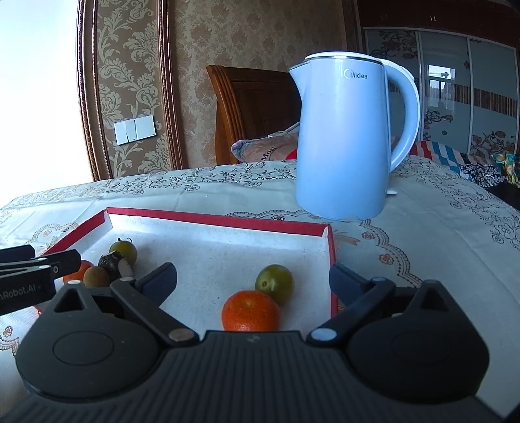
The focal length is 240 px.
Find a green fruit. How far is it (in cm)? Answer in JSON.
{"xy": [274, 283], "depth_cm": 18.6}
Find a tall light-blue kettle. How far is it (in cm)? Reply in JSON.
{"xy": [344, 140], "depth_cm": 29.6}
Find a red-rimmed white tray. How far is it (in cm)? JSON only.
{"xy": [214, 217], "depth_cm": 28.5}
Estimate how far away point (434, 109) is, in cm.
243.1
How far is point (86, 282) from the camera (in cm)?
17.9
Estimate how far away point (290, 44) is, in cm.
149.7
